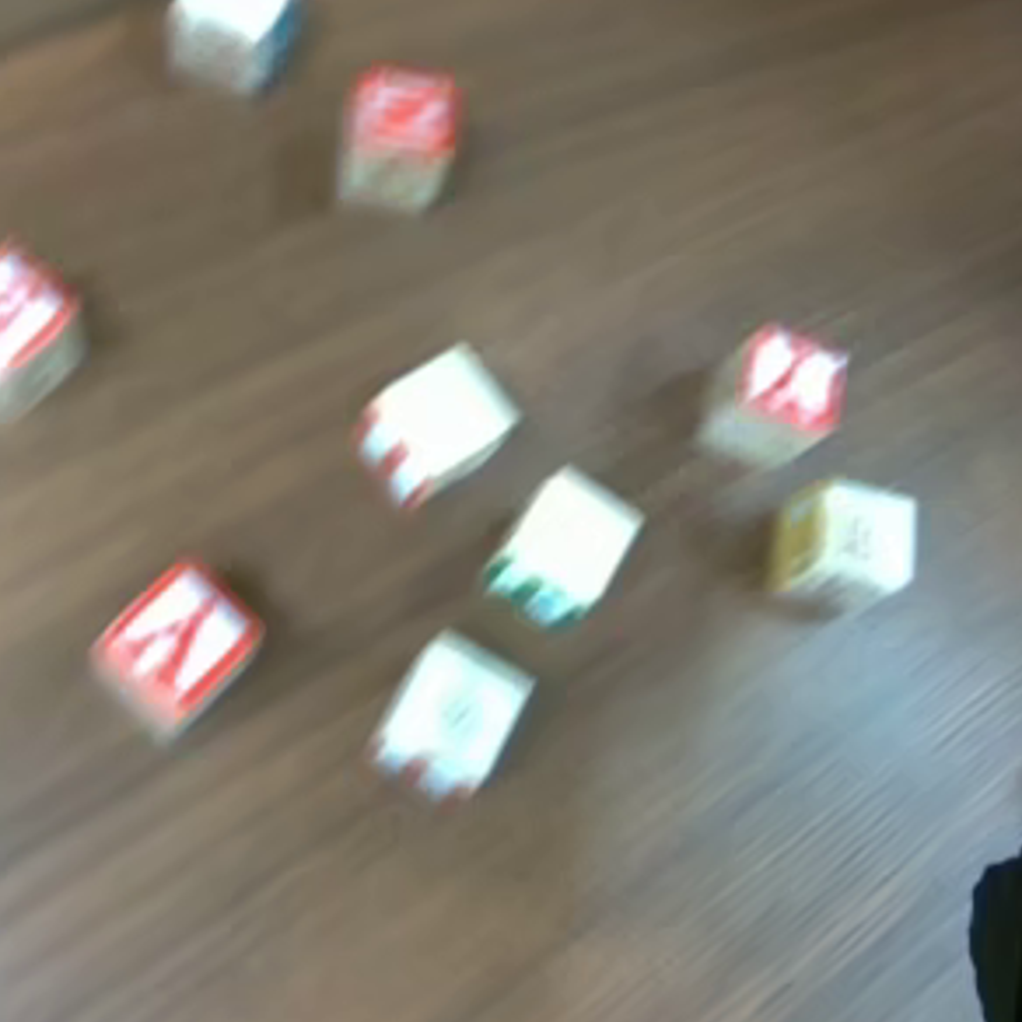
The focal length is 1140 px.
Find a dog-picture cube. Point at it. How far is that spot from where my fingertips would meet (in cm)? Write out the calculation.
Where the fingertips would meet: pixel (446, 897), depth: about 9.5 cm
Dog-picture cube: pixel (169, 652), depth: about 29.2 cm
Forward = object depth - fingertip depth = 29.2 - 9.5 = 19.7 cm
Right of the fingertips: about -7.3 cm
Down from the fingertips: about 0.7 cm
Distance = sqrt(forward^2 + right^2 + down^2) = sqrt(19.7^2 + (-7.3)^2 + 0.7^2) = 21.0 cm
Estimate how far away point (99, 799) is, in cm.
30.4
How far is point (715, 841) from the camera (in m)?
0.336
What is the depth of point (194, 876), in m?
0.302
